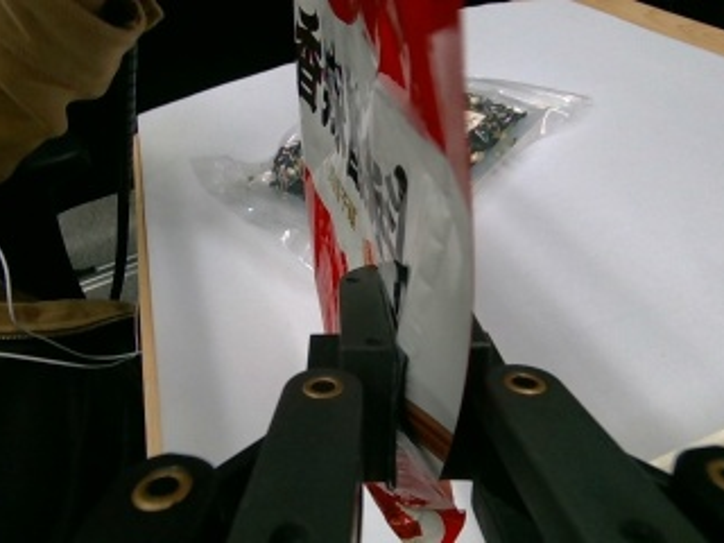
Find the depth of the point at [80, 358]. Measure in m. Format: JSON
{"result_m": 0.346}

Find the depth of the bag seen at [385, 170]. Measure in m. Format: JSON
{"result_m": 0.081}

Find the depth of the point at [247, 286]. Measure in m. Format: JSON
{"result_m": 0.328}

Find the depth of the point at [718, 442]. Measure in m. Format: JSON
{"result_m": 0.212}

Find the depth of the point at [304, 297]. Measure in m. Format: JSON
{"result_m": 0.311}

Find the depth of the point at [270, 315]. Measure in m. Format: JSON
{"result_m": 0.306}

